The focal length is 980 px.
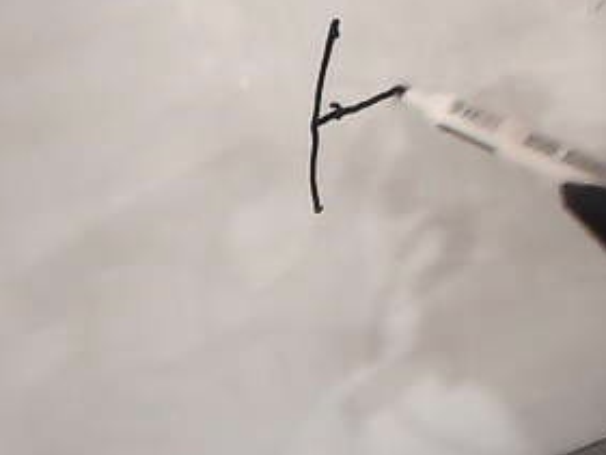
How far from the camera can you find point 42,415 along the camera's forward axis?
385mm

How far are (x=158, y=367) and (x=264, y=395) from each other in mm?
50

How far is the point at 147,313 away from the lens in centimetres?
38.3

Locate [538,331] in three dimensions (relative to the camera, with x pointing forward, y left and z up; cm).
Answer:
(46.4, -11.2, -4.9)

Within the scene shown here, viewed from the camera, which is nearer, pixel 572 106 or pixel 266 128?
pixel 266 128

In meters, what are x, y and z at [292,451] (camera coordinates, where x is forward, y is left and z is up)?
(0.438, 0.004, -0.098)

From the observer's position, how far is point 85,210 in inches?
14.02

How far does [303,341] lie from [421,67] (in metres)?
0.125

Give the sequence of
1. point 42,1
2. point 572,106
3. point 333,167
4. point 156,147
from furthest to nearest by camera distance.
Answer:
point 572,106 → point 333,167 → point 156,147 → point 42,1

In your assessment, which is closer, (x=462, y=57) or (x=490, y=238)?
(x=462, y=57)

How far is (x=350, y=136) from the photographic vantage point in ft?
1.257

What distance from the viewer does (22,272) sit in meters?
0.357

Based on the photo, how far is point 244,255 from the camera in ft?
1.272

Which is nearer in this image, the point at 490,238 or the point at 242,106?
the point at 242,106

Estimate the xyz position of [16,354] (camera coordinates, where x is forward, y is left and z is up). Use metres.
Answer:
(0.370, 0.105, -0.046)

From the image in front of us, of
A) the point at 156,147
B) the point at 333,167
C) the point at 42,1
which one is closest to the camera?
the point at 42,1

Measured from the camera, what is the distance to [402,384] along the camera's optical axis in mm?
446

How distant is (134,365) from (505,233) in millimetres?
169

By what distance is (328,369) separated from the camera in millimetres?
427

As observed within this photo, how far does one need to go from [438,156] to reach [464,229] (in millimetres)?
40

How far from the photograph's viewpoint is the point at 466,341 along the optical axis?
0.449 meters

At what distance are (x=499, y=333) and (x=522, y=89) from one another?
0.119m

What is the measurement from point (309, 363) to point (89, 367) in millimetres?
92
